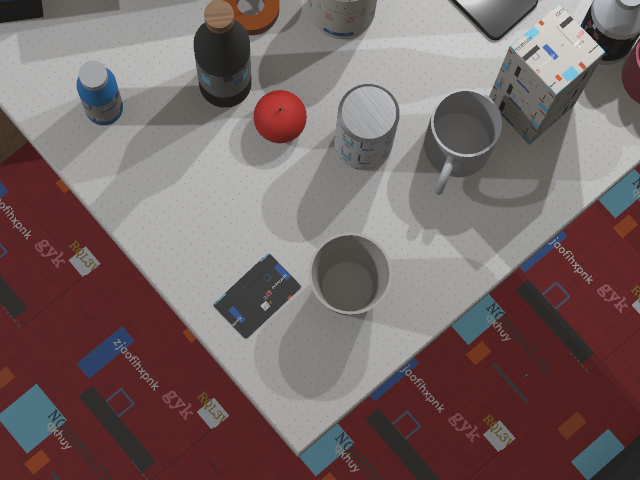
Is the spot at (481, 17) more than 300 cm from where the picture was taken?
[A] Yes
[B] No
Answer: B
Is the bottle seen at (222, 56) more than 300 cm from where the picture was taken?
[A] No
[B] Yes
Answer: A
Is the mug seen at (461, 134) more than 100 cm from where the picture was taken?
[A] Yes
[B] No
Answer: A
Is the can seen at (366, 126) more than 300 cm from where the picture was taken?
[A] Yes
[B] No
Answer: B
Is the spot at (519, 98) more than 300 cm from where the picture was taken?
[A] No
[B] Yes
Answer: A
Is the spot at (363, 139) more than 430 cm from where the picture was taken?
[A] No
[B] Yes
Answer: A
